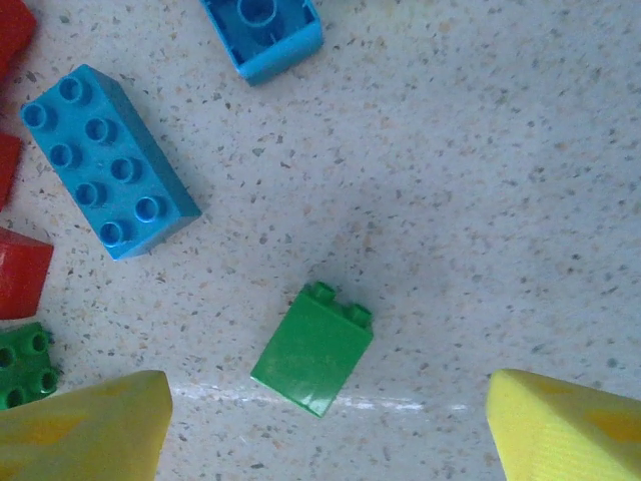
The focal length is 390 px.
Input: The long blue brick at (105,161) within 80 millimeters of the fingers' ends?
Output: nope
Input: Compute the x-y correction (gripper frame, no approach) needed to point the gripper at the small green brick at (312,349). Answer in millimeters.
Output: 5 millimeters left; 25 millimeters down
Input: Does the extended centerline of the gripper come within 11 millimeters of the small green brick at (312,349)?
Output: nope
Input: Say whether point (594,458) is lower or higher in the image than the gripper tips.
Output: lower
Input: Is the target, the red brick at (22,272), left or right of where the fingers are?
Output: left
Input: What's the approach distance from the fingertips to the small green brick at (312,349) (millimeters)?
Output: 43 millimeters
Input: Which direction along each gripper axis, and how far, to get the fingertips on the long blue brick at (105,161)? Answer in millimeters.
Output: 78 millimeters left; 37 millimeters up; 68 millimeters forward
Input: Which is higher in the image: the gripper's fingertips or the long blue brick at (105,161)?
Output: the long blue brick at (105,161)
